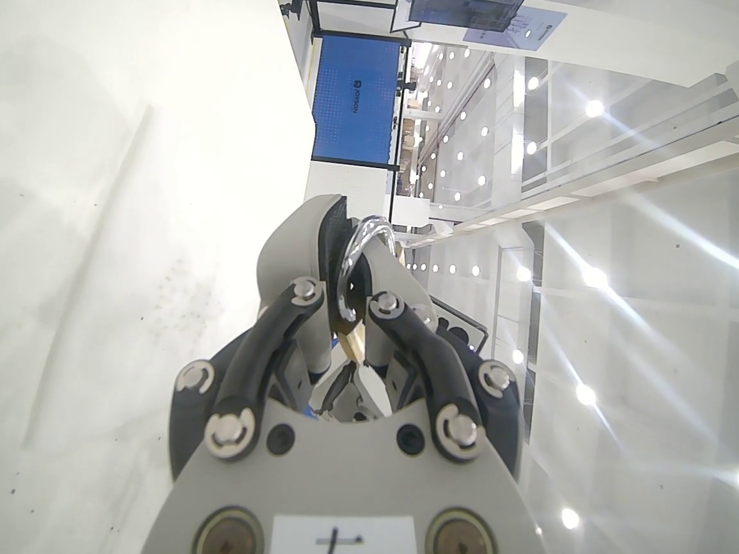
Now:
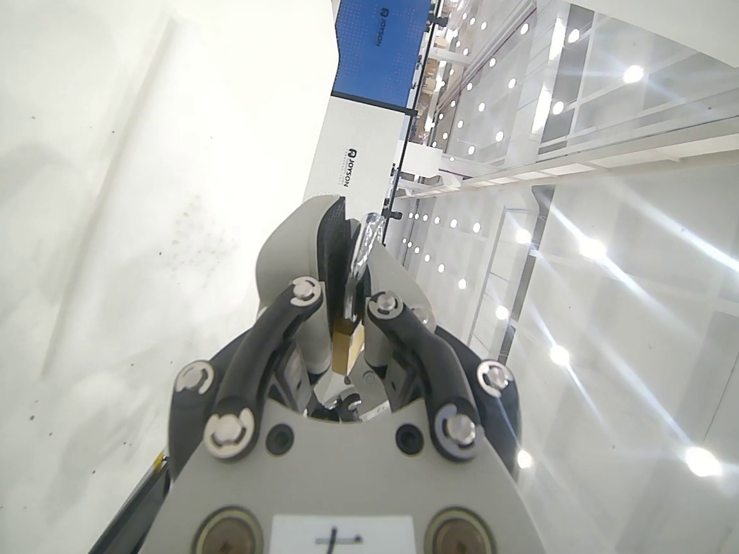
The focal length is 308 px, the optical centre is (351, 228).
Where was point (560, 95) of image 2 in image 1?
[531, 136]
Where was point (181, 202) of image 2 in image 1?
[164, 266]
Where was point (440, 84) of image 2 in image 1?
[418, 139]
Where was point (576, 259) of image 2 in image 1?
[582, 290]
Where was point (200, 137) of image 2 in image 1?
[180, 204]
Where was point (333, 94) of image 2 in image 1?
[313, 159]
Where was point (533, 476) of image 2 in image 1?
[581, 536]
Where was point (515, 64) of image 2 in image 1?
[484, 114]
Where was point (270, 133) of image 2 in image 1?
[252, 198]
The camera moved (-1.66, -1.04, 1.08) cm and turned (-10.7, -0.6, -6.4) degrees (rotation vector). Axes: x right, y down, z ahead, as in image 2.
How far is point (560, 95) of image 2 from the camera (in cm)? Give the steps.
Same point in image 1: (531, 136)
Lens distortion: too large to triangulate
Estimated depth ≈ 540.4 cm
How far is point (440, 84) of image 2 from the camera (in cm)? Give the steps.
Same point in image 1: (418, 139)
Lens distortion: small
With the camera's turn undone = (418, 139) rotated by (10.7, 0.6, 6.4) degrees = (440, 81)
Disparity in y = 81 - 84 = -3 px, too small to triangulate
Estimated depth ≈ 692.6 cm
